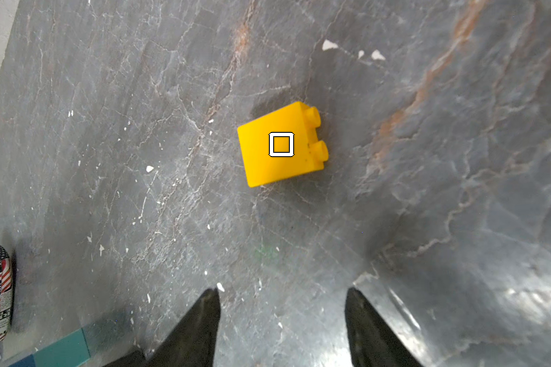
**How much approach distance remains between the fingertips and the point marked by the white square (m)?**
The forward offset of the point marked by the white square from the gripper's fingertips along the approach axis is 0.045m.

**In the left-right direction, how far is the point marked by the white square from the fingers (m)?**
Taken left-right from the claw, the point marked by the white square is located 0.003m to the left.

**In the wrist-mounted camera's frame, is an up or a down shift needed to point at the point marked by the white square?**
To point right at the point marked by the white square, the image-frame shift for the gripper is up.

